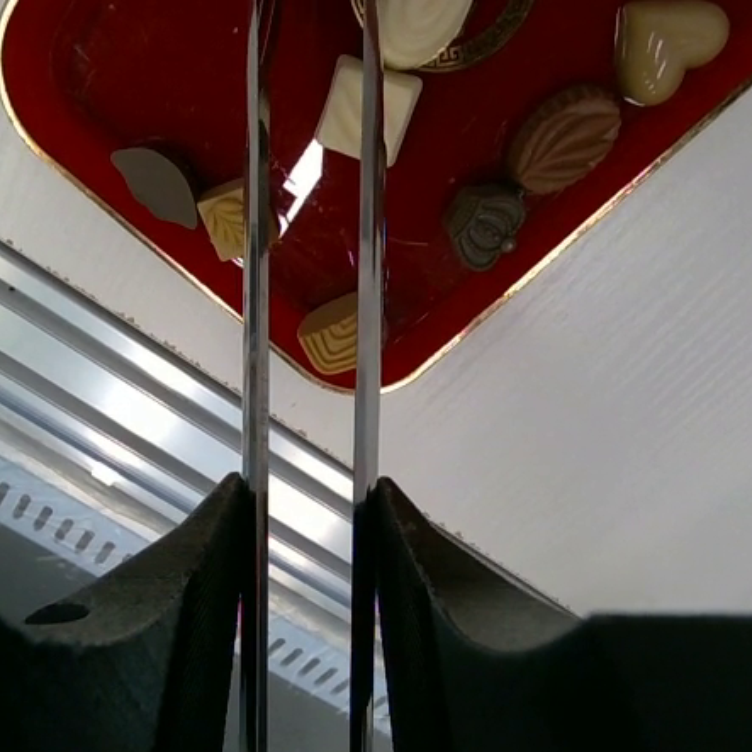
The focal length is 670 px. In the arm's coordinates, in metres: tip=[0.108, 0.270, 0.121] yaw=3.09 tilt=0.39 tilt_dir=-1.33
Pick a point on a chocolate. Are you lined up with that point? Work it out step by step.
Chocolate: at (482, 219)
Spot straight below the gripper: (342, 342)
Error right in the picture ≈ 0.042 m
Error up in the picture ≈ 0.040 m
Picture right, in the arm's axes = (cos(yaw), sin(yaw)) = (cos(3.09), sin(3.09)) = (-0.999, 0.052)
Picture up, in the arm's axes = (-sin(yaw), cos(yaw)) = (-0.052, -0.999)
Move = error right × picture right + error up × picture up = 0.042 × (-0.999, 0.052) + 0.040 × (-0.052, -0.999) = (-0.044, -0.038) m
Target = tip + move = (0.108, 0.270) + (-0.044, -0.038) = (0.064, 0.232) m
Distance to move = √((-0.044)² + (-0.038)²) = 0.058 m
Lined up (within 0.02 m)? 0.058 ≥ 0.02, so no
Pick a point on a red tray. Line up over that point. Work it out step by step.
Red tray: at (102, 77)
Spot straight below the gripper: (342, 342)
Error right in the picture ≈ -0.080 m
Error up in the picture ≈ 0.078 m
Picture right, in the arm's axes = (cos(yaw), sin(yaw)) = (cos(3.09), sin(3.09)) = (-0.999, 0.052)
Picture up, in the arm's axes = (-sin(yaw), cos(yaw)) = (-0.052, -0.999)
Move = error right × picture right + error up × picture up = -0.080 × (-0.999, 0.052) + 0.078 × (-0.052, -0.999) = (0.076, -0.082) m
Target = tip + move = (0.108, 0.270) + (0.076, -0.082) = (0.184, 0.188) m
Distance to move = √(0.076² + (-0.082)²) = 0.112 m
Already lined up (within 0.02 m)? 0.112 ≥ 0.02, so no
